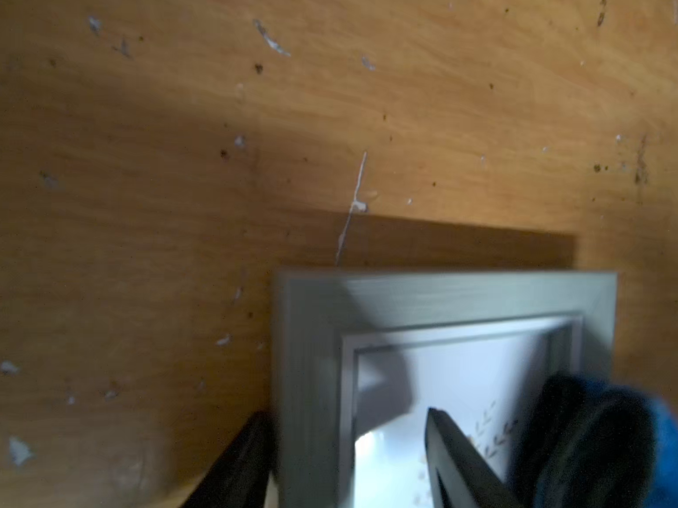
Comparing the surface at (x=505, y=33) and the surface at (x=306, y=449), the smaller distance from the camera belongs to the surface at (x=306, y=449).
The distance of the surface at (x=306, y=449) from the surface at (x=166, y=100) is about 9.8 cm.
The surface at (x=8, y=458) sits 7.6 cm from the camera.
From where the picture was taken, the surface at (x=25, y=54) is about 7.2 cm away.
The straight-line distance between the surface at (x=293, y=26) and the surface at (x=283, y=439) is 11.4 cm.
